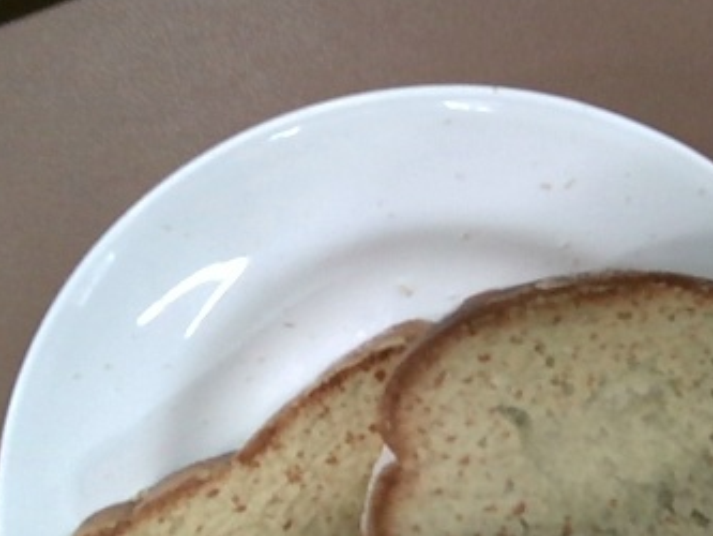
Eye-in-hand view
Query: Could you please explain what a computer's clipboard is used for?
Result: It temporarily holds copied or cut data so that it can be pasted elsewhere.
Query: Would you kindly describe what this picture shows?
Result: Two slices of bread or loaf cake with browned crusts rest on a white plate with a few crumbs, on a brown surface.
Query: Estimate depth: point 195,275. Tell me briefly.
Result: Approximately 20.7 cm.
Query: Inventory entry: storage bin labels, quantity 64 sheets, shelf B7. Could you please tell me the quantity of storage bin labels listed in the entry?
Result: 64 sheets
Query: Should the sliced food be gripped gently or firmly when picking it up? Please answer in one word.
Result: Gently
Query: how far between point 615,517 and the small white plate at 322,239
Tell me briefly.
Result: Roughly 9.6 cm.
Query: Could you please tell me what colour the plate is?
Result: The plate is white.
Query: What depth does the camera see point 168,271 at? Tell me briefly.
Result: 20.5 cm, roughly.
